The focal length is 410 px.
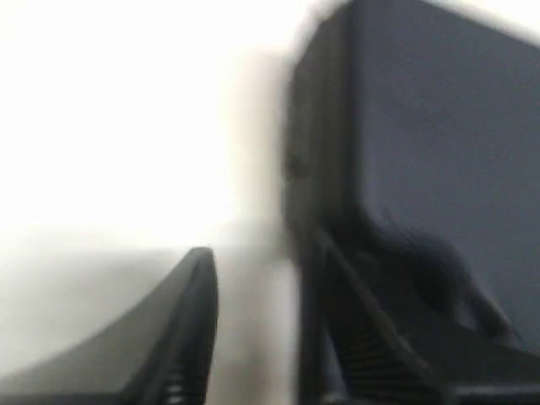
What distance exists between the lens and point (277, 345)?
0.17m

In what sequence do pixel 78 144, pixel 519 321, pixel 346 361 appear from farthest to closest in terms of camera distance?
pixel 78 144 > pixel 519 321 > pixel 346 361

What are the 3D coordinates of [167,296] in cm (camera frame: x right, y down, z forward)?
(-2.1, 2.3, 8.7)

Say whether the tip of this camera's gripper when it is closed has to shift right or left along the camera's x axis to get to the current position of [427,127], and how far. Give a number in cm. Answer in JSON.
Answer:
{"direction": "right", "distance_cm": 5.1}

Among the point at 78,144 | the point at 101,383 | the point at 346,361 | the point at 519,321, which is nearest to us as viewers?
the point at 101,383

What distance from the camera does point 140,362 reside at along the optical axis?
0.06 m

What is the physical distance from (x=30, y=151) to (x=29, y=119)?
0.040ft

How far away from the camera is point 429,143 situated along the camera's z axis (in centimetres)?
13.6

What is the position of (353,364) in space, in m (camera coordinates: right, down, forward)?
(0.019, 0.040, 0.093)

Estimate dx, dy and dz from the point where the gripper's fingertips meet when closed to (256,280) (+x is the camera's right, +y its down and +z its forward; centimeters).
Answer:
(-0.7, 0.9, 5.5)

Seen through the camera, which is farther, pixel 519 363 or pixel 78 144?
pixel 78 144

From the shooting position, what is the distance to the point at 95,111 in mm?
165

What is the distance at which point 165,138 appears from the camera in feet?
0.56

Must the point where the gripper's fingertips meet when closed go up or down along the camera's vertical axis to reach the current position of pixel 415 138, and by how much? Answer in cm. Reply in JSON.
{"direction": "up", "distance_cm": 4.6}

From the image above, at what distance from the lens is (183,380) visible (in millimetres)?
80

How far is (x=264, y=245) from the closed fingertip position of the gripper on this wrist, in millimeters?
59

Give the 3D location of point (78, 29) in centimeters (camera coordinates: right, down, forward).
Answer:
(-7.6, -6.2, 16.7)

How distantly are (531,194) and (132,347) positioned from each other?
0.14m

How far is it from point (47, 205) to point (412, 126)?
13.1cm

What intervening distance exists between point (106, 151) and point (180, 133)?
3.0cm

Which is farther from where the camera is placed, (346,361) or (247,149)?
(247,149)

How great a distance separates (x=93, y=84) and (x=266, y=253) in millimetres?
98

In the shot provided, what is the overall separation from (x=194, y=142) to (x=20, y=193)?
66mm

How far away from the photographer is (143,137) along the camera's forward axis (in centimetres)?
16.9

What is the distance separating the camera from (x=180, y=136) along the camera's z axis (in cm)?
17.4

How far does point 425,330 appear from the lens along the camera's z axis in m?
0.07
